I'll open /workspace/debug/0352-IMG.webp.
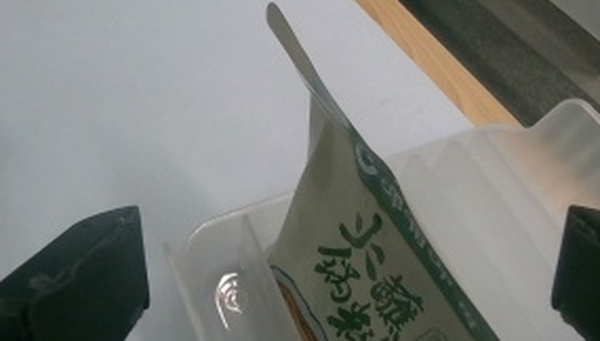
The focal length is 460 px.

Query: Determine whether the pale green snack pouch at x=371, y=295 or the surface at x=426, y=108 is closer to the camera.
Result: the pale green snack pouch at x=371, y=295
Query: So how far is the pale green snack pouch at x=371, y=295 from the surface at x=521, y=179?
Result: 6.6 inches
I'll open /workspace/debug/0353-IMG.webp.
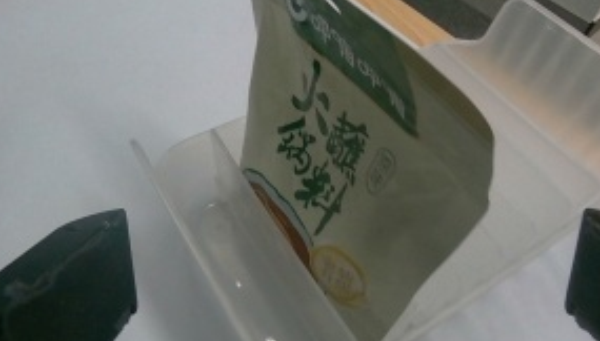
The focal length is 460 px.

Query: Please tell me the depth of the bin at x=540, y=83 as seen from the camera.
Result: 10.7 inches
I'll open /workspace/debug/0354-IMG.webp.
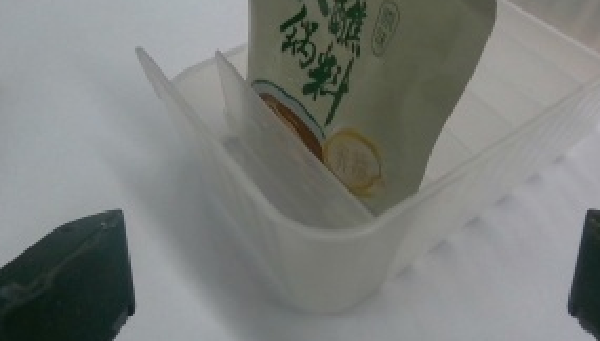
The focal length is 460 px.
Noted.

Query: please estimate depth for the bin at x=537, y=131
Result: 6.9 inches
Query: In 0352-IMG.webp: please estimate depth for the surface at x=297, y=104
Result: 13.4 inches
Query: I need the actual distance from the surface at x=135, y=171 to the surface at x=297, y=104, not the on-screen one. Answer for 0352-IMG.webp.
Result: 4.9 inches
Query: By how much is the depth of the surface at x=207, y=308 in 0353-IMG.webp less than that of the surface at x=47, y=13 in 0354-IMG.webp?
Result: 4.7 inches
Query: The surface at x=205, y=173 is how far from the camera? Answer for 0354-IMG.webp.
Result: 9.5 inches
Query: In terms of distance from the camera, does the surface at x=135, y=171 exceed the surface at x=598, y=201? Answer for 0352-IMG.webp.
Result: yes
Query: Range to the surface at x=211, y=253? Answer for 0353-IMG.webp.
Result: 10.1 inches
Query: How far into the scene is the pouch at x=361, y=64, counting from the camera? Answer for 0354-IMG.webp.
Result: 6.3 inches
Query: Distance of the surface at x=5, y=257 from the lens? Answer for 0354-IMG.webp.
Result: 9.2 inches
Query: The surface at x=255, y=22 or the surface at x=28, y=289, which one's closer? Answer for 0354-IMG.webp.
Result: the surface at x=28, y=289
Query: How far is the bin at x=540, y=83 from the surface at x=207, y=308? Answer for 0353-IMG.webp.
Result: 9.1 inches
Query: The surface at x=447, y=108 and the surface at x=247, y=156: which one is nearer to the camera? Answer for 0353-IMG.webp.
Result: the surface at x=447, y=108
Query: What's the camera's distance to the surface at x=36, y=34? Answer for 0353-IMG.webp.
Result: 13.9 inches
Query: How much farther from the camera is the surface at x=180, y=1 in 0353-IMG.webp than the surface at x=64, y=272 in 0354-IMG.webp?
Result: 12.8 inches
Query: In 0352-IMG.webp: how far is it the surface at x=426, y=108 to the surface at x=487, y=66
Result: 47.7 inches
